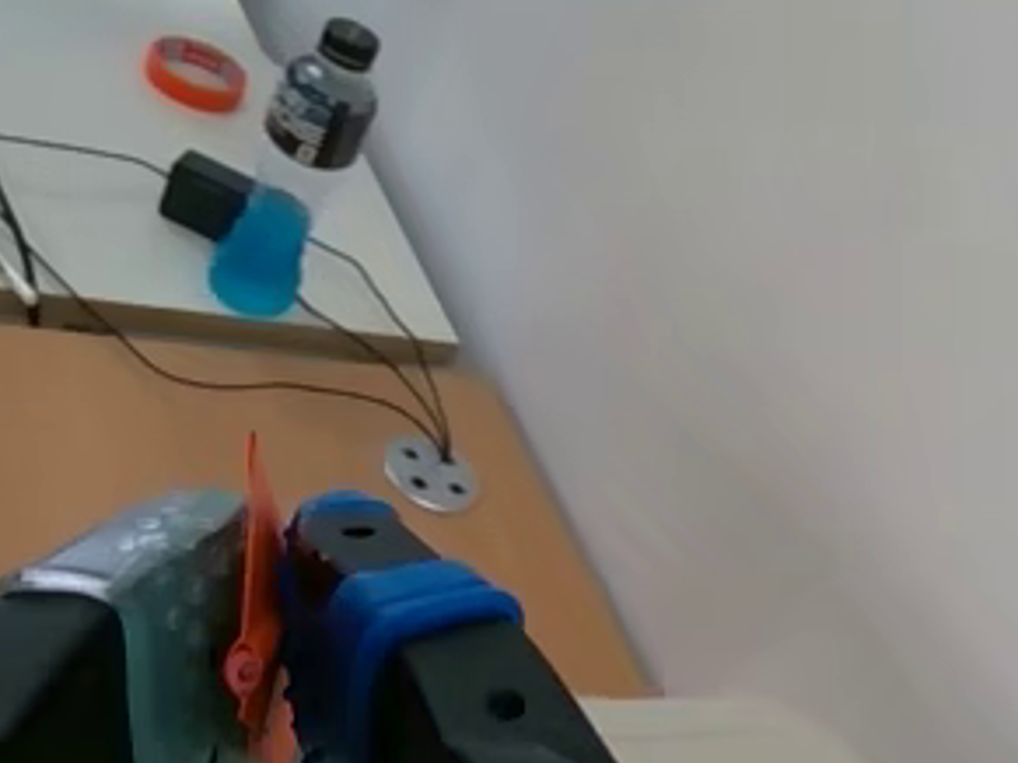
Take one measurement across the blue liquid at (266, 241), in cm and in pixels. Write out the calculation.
Real span ≈ 9.2 cm
Edges: (242, 314), (282, 194)
Apparent span = √((282 − 242)² + (314 − 194)²) = 126 px
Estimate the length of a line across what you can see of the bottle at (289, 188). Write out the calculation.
Real span ≈ 22.5 cm
Edges: (237, 310), (360, 24)
Apparent span = √((360 − 237)² + (310 − 24)²) = 311 px
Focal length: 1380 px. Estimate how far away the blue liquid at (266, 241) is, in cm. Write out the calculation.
Distance from the camera = focal length × real span ÷ apparent span = 1380 × 9.2 ÷ 126 = 100.8 cm
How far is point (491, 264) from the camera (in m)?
1.105
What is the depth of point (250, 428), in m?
0.929
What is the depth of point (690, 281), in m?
0.903
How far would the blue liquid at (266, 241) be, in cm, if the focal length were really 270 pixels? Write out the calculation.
Distance from the camera = focal length × real span ÷ apparent span = 270 × 9.2 ÷ 126 = 19.7 cm
